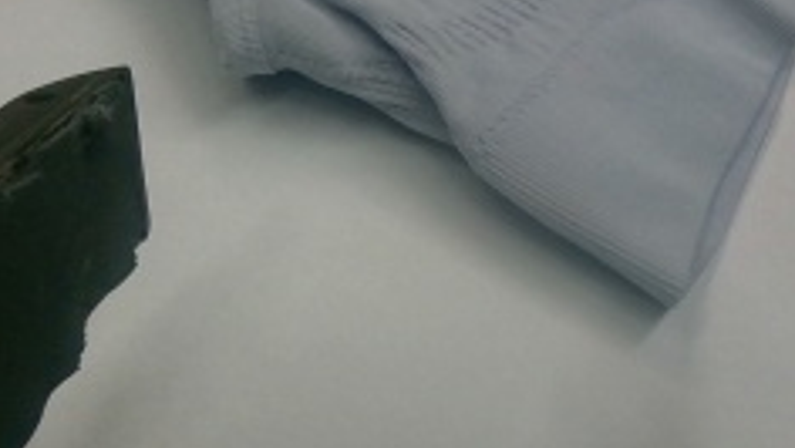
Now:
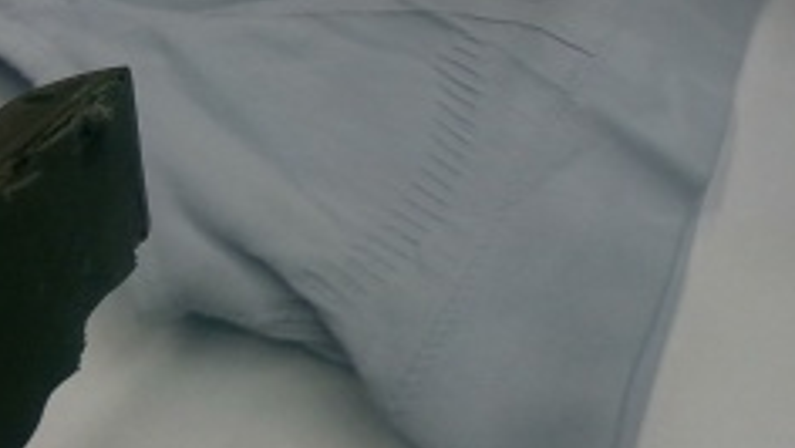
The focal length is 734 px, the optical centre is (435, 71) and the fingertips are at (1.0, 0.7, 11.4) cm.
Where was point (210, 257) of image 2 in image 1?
[303, 9]
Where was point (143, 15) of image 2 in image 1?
out of view
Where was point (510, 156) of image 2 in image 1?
out of view
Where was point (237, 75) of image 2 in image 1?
out of view
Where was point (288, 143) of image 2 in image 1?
out of view
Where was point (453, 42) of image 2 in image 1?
out of view
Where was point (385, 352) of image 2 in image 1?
[474, 103]
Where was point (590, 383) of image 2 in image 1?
[680, 172]
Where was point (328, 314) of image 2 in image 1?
[417, 63]
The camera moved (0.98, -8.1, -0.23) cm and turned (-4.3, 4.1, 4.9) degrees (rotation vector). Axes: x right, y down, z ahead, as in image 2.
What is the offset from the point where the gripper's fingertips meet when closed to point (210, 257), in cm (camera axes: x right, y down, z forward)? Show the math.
Match in image 1: (303, 9)
Lens distortion: small
Without the rotation = (303, 9) rotated by (4.3, -4.1, -4.9) degrees = (239, -34)
Disparity in y = -34 - 257 = -291 px
Pixels from centre = -34 - 71 = -105 px
Depth = (focal length × move down - pixels from centre × move ahead) / disparity = (734 × (-8.1) - (-105) × (-0.23)) / (-291) = (-5945.4 - 24.15) / (-291) = -5969.55 / (-291) = 20.5 cm
Right of the camera = (x - centre x) × depth / focal length = (210 - 435) × 20.5 / 734 = -6.3 cm
Down from the camera = (y - centre y) × depth / focal length = (257 - 71) × 20.5 / 734 = 5.2 cm
From the fingertips = (right, down, depth) - fingertips = (-6.3, 5.2, 20.5) - (1.0, 0.7, 11.4) = (-7.3, 4.5, 9.1) cm
Between the fingers? no
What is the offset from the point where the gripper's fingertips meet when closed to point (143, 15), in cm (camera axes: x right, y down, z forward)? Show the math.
Match in image 1: out of view, so can't triangulate
Estimated depth ≈ 26.2 cm
Right of the camera = (x - centre x) × depth / focal length = (143 - 435) × 26.2 / 734 = -10.4 cm
Down from the camera = (y - centre y) × depth / focal length = (15 - 71) × 26.2 / 734 = -2.0 cm
From the fingertips = (right, down, depth) - fingertips = (-10.4, -2.0, 26.2) - (1.0, 0.7, 11.4) = (-11.4, -2.7, 14.8) cm
Between the fingers? no
